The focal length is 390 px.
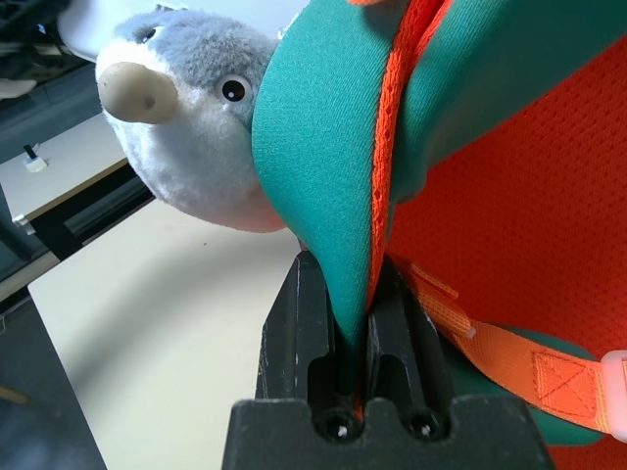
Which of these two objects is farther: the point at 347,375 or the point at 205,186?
the point at 205,186

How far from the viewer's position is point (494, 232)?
0.491 ft

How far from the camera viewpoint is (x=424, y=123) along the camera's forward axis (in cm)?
8.1

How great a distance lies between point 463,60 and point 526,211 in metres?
0.093

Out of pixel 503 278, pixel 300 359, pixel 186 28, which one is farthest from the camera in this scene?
pixel 503 278

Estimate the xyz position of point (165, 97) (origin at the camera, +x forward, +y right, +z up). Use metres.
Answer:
(0.105, -0.039, 0.037)

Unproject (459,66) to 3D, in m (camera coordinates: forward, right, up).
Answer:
(0.075, 0.030, 0.033)

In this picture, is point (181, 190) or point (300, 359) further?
point (181, 190)

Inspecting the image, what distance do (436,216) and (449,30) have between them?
82 millimetres

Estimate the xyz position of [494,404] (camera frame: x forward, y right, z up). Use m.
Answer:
(0.065, 0.031, -0.029)

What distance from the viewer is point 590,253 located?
0.147 m

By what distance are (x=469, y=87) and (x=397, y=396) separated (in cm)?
6.5

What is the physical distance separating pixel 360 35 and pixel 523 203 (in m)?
0.101

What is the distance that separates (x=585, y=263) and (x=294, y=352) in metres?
0.131

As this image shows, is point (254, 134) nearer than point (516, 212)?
Yes

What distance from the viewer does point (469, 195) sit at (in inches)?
5.70

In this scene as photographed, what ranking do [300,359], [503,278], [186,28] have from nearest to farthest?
[300,359] → [186,28] → [503,278]

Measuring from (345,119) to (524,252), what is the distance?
0.108 m

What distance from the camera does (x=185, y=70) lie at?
0.107 metres

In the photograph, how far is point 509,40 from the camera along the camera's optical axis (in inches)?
3.00

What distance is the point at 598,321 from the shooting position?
15.3 centimetres

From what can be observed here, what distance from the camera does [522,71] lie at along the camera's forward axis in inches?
3.34

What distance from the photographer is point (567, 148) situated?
0.137 m
